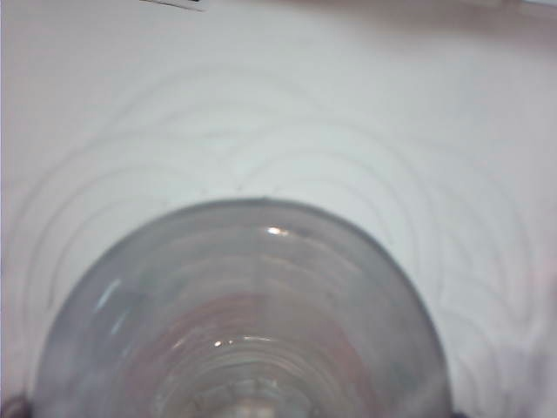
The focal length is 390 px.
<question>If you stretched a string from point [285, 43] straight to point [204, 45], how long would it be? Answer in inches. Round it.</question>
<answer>3 inches.</answer>
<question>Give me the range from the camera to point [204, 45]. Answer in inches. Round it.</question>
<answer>14 inches.</answer>
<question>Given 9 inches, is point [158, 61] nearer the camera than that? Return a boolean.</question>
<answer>False</answer>
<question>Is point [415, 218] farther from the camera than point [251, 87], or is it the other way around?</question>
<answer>Point [251, 87].</answer>
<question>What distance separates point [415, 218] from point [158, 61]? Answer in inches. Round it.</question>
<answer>10 inches.</answer>
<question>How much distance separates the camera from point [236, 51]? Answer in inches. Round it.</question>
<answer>14 inches.</answer>
